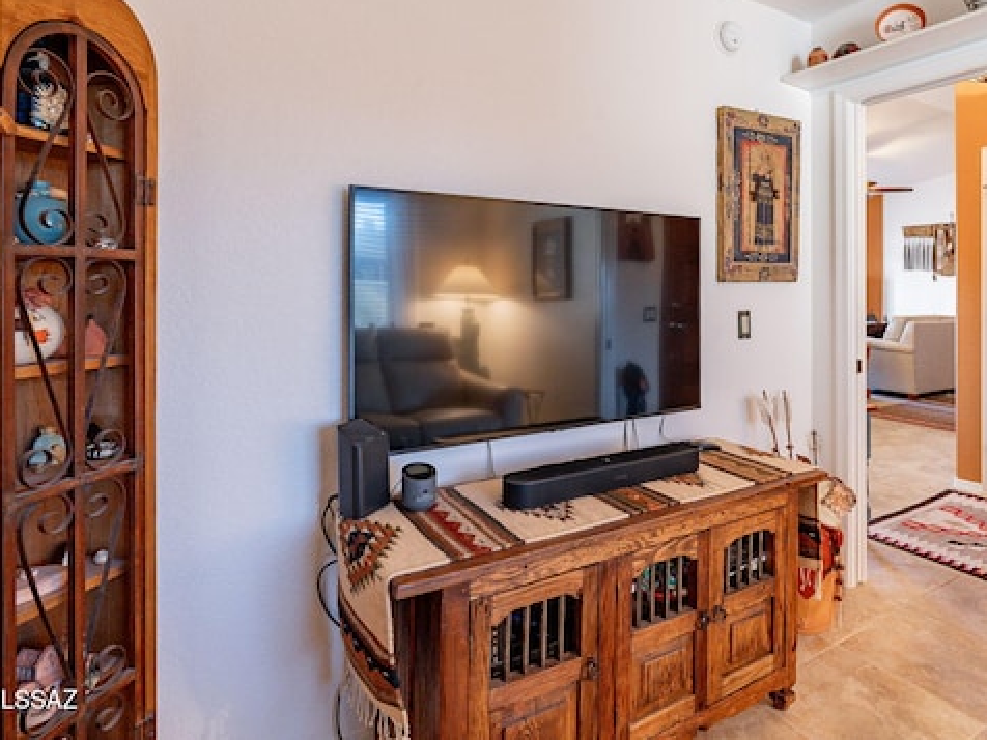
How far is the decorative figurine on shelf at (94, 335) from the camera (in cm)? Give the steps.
Opposite edges: (92, 316), (91, 359)
Physical size ≈ 8.3 cm
Size in the image = √((92 - 91)² + (359 - 316)²) = 43 px
Focal length ≈ 580 px
Depth = focal length × physical size / size in the image = 580 × 8.3 / 43 = 112.0 cm
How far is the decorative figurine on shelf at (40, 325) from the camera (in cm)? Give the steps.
Opposite edges: (33, 288), (33, 363)
Physical size ≈ 13.4 cm
Size in the image = 363 - 288 = 75 px
Depth = focal length × physical size / size in the image = 580 × 13.4 / 75 = 103.6 cm
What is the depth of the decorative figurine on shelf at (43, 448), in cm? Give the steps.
Opposite edges: (39, 426), (39, 470)
Physical size ≈ 8.0 cm
Size in the image = 470 - 426 = 44 px
Depth = focal length × physical size / size in the image = 580 × 8.0 / 44 = 105.5 cm
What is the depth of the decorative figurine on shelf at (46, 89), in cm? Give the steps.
Opposite edges: (43, 49), (43, 130)
Physical size ≈ 14.4 cm
Size in the image = 130 - 49 = 81 px
Depth = focal length × physical size / size in the image = 580 × 14.4 / 81 = 103.1 cm
